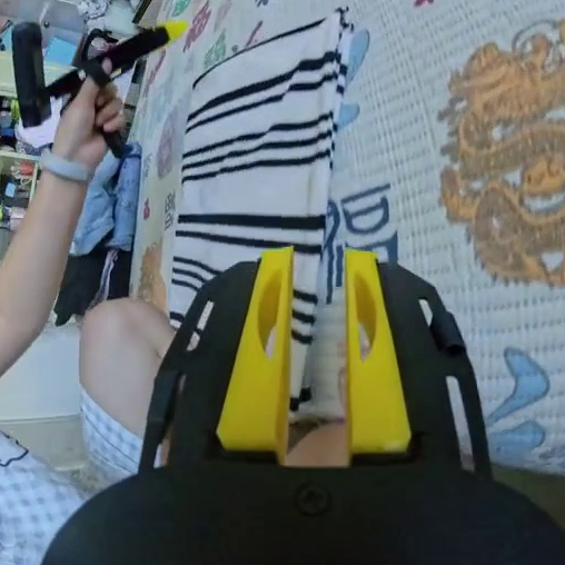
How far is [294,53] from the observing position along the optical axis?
0.22 meters

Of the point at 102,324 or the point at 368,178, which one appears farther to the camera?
the point at 102,324

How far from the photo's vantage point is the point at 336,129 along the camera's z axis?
0.700 feet

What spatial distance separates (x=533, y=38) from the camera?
10.2 centimetres

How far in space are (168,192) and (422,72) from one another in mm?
439

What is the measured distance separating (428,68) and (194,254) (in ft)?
0.96

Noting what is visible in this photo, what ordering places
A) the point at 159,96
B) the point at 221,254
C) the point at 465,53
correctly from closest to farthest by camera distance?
the point at 465,53 < the point at 221,254 < the point at 159,96

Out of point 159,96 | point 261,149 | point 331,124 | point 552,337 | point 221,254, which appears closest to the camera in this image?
point 552,337

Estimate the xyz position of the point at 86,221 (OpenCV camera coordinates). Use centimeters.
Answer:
(-41.8, -12.0, 58.7)

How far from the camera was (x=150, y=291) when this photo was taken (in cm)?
55.5

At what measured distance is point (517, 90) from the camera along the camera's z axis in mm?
116

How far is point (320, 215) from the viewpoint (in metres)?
0.21

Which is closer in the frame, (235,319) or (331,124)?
(235,319)

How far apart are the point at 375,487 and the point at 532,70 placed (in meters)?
0.20

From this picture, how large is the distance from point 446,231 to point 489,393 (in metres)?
0.09

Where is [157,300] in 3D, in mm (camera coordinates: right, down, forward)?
(-216, 33, 518)

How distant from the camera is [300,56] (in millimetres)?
216

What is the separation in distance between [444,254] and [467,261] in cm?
1.4

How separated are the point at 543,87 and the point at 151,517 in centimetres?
22.2

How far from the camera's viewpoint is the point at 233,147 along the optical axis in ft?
0.92

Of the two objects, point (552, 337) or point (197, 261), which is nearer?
point (552, 337)

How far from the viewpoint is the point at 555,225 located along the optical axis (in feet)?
0.36

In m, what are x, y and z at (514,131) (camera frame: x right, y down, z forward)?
(0.119, -0.078, 0.121)
